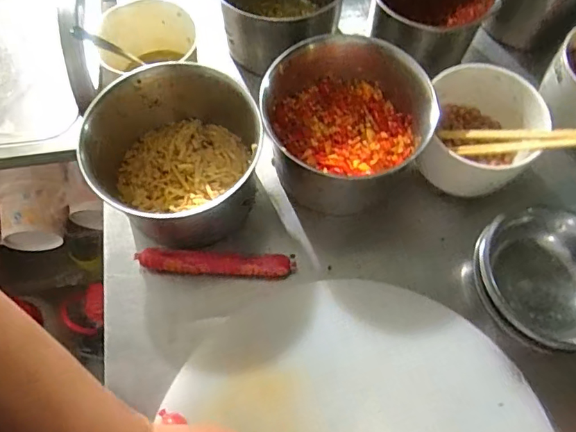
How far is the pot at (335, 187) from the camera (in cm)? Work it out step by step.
Opposite edges: (341, 33), (341, 216)
Actual size ≈ 20.8 cm
Size in the image = 216 - 33 = 183 px
Focal length ≈ 490 px
Distance = focal length × actual size / size in the image = 490 × 20.8 / 183 = 55.7 cm
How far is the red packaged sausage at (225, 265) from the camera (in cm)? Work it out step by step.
Opposite edges: (135, 259), (296, 267)
Actual size ≈ 17.8 cm
Size in the image = √((296 - 135)² + (267 - 259)²) = 161 px
Distance = focal length × actual size / size in the image = 490 × 17.8 / 161 = 54.2 cm
